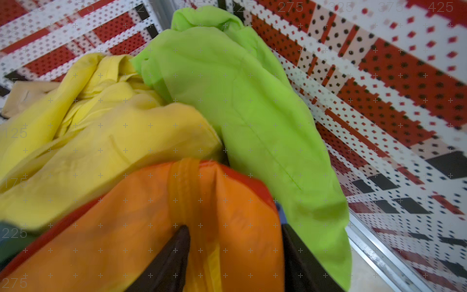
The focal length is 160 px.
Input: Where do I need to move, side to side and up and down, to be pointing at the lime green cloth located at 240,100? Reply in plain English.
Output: Just 0.6 cm right and 4.9 cm up.
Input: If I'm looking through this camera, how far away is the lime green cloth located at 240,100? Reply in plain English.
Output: It's roughly 16.2 cm from the lens.
